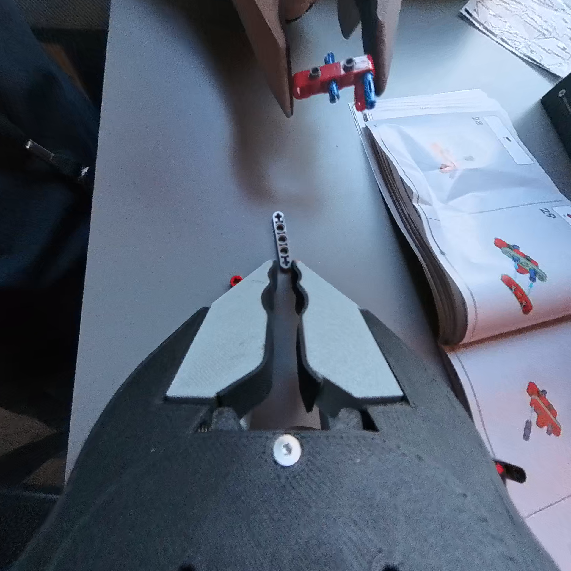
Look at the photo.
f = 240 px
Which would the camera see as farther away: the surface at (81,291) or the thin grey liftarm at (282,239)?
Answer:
the surface at (81,291)
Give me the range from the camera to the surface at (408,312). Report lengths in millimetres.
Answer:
156 mm
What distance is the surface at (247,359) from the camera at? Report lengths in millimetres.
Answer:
74 mm
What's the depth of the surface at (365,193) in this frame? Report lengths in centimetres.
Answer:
17.4 cm
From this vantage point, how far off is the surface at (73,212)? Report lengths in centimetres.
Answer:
20.8 cm
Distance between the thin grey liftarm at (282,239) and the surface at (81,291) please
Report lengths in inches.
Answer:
8.3 in
